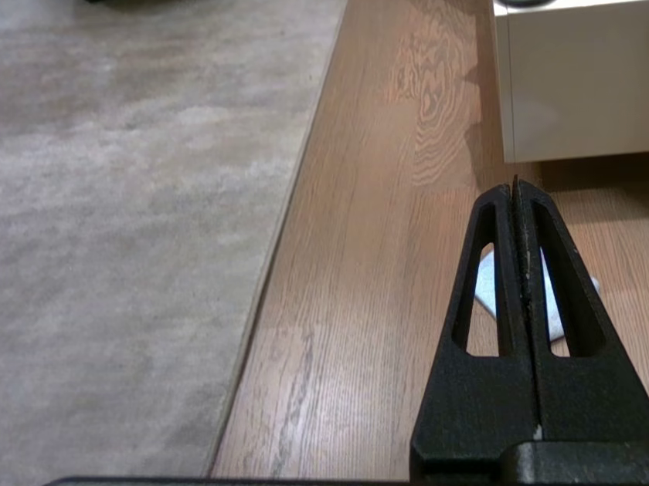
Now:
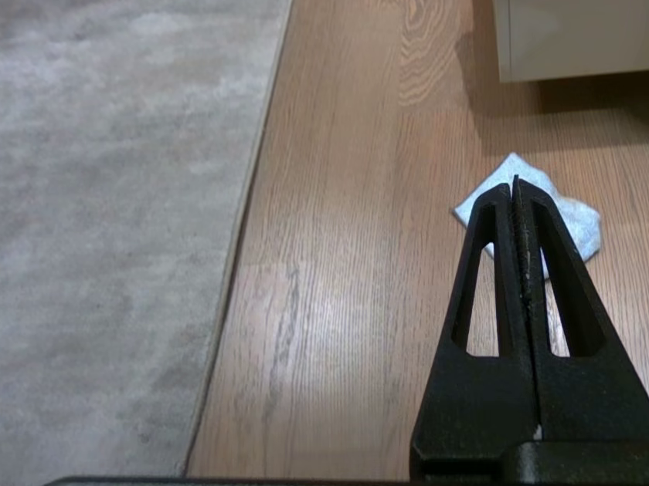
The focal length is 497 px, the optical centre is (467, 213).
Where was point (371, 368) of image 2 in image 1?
[379, 428]
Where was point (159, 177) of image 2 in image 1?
[189, 247]
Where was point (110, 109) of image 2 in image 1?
[150, 187]
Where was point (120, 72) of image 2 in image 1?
[163, 155]
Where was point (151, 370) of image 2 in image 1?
[165, 428]
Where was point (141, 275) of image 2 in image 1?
[164, 337]
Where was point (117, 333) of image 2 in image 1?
[135, 392]
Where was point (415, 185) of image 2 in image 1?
[426, 256]
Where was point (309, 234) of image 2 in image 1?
[325, 300]
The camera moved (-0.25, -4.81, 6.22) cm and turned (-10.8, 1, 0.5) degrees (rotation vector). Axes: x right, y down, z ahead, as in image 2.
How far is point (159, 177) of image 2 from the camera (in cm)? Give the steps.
Same point in image 1: (189, 247)
Lens distortion: small
With the camera's turn undone = (189, 247) rotated by (10.8, -1, -0.5) degrees = (176, 155)
Disparity in y = 155 - 177 = -22 px
Pixels from centre = 155 - 213 = -58 px
Depth = (focal length * move down - pixels from centre * move ahead) / disparity = (497 * (-4.81) - (-58) * 6.22) / (-22) = (-2390.57 - (-360.76)) / (-22) = -2029.81 / (-22) = 92.3 cm
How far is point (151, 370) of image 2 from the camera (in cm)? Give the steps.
Same point in image 1: (165, 428)
Lens distortion: small
With the camera's turn undone = (165, 428) rotated by (10.8, -1, -0.5) degrees = (173, 328)
Disparity in y = 328 - 370 = -42 px
Pixels from centre = 328 - 213 = 115 px
Depth = (focal length * move down - pixels from centre * move ahead) / disparity = (497 * (-4.81) - 115 * 6.22) / (-42) = (-2390.57 - 715.3) / (-42) = -3105.87 / (-42) = 73.9 cm
